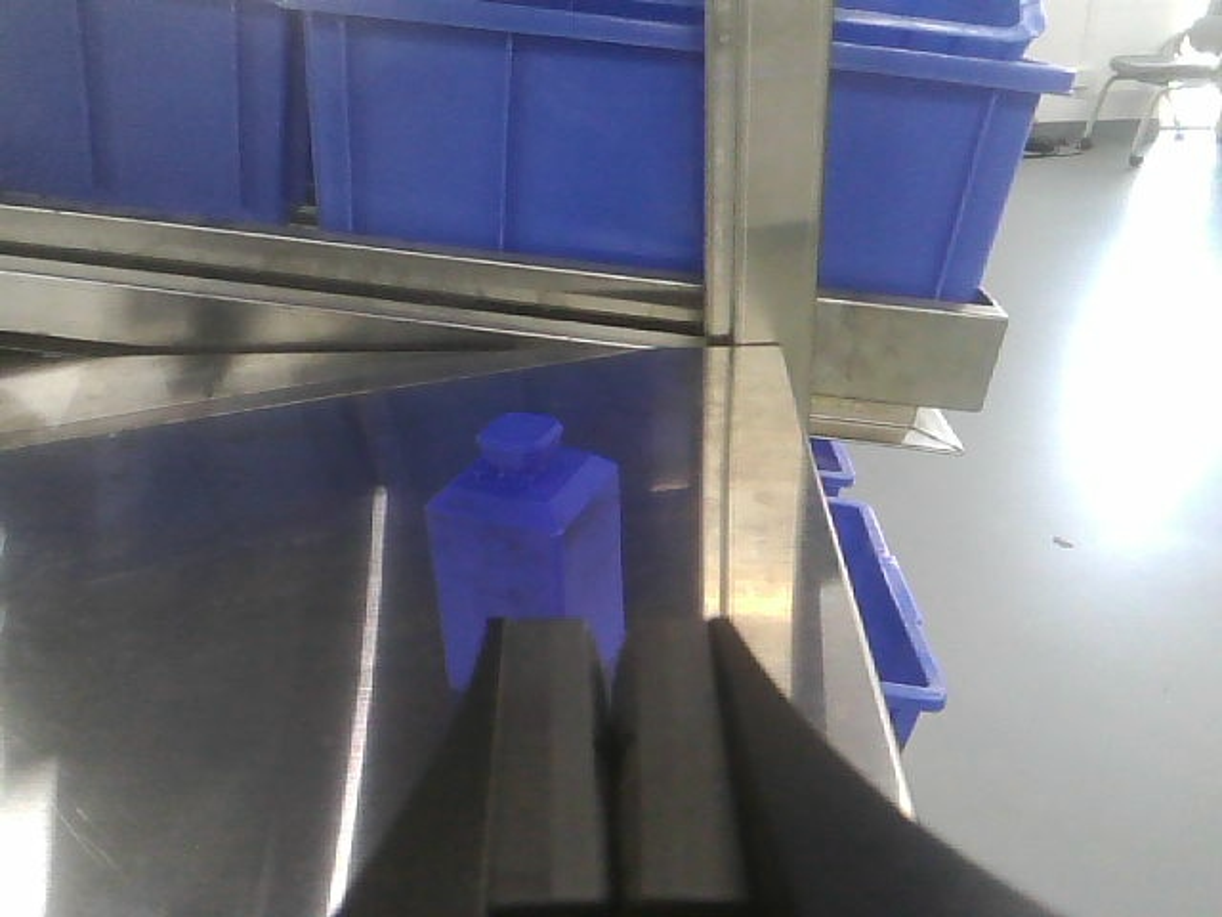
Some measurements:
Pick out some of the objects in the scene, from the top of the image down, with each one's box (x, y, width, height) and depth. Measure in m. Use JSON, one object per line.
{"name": "blue plastic bin", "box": [0, 0, 304, 224], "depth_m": 0.654}
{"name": "blue plastic bin", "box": [284, 0, 421, 271], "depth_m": 0.596}
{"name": "blue plastic tray", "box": [284, 0, 787, 302], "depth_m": 0.596}
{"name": "blue plastic bin", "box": [819, 42, 254, 260], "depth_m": 0.589}
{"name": "blue plastic bottle", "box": [426, 413, 198, 277], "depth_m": 0.265}
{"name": "blue plastic bin", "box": [829, 499, 118, 248], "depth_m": 0.968}

